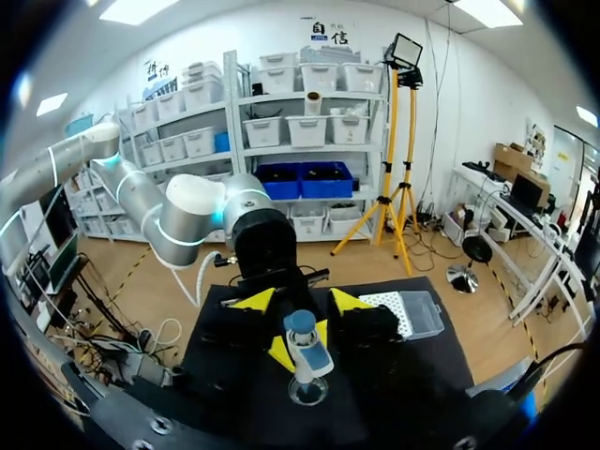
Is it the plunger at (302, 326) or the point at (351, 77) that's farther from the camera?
point at (351, 77)
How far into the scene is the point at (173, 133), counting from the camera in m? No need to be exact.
1.7
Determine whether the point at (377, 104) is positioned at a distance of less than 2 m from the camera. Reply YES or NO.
YES
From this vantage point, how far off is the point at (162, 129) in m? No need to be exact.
1.7
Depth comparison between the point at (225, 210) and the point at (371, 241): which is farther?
point at (371, 241)
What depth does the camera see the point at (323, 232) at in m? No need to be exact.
1.9
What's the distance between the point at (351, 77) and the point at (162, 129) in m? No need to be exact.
2.1
